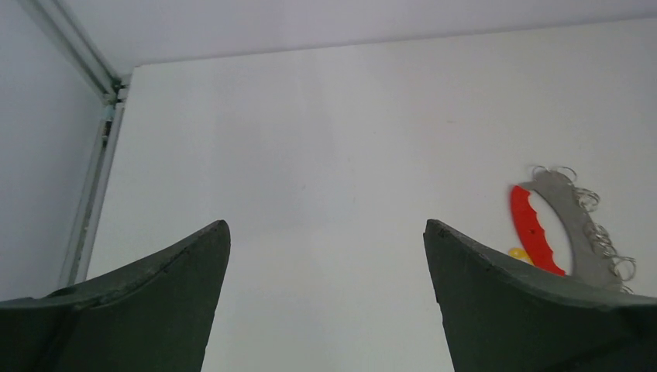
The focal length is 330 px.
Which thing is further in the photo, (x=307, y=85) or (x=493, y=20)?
(x=493, y=20)

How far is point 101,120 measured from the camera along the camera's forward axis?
1.651 feet

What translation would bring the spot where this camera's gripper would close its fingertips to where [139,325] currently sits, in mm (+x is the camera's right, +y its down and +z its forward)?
(-44, 15, -70)

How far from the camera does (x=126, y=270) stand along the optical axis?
9.1 cm

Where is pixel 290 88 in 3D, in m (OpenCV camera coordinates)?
(-0.057, -0.144, 0.487)

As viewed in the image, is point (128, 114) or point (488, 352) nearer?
point (488, 352)

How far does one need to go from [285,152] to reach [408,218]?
0.573ft

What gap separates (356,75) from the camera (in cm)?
50.0

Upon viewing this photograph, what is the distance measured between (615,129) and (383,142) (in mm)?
319

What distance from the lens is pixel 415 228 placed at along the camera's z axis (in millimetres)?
377

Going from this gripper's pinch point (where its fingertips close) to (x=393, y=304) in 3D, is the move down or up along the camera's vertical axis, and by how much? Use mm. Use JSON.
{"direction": "down", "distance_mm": 101}

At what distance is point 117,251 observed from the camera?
0.364 m

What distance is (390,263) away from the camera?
35.7 centimetres

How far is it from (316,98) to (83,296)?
43.7 cm

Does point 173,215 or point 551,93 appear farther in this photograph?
point 551,93

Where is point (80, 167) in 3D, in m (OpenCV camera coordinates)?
(-0.341, -0.028, 0.451)

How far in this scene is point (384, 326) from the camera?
0.325 metres

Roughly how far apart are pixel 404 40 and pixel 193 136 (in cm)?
36.3

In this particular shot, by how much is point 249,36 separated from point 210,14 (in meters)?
0.062

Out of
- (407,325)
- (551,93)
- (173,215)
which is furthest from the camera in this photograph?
(551,93)

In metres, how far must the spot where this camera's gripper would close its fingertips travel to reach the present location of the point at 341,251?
0.221

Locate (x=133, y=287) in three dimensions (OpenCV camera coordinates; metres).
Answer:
(-0.047, 0.024, 0.078)

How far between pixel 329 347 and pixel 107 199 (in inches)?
12.25

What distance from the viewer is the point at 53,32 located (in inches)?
16.89

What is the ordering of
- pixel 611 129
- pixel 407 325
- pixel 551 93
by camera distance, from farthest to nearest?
pixel 551 93, pixel 611 129, pixel 407 325

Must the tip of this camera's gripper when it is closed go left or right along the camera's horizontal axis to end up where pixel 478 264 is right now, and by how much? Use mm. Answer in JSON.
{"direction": "right", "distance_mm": 45}

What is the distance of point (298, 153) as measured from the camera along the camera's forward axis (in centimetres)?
42.9
